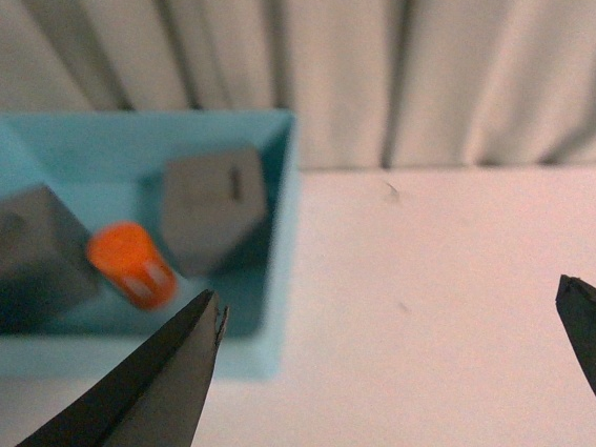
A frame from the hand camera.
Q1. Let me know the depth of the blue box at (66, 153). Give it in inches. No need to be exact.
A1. About 18 inches.

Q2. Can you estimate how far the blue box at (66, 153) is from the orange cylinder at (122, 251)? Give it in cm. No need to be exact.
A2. Estimated: 19 centimeters.

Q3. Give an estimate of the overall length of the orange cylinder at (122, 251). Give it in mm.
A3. About 89 millimeters, I think.

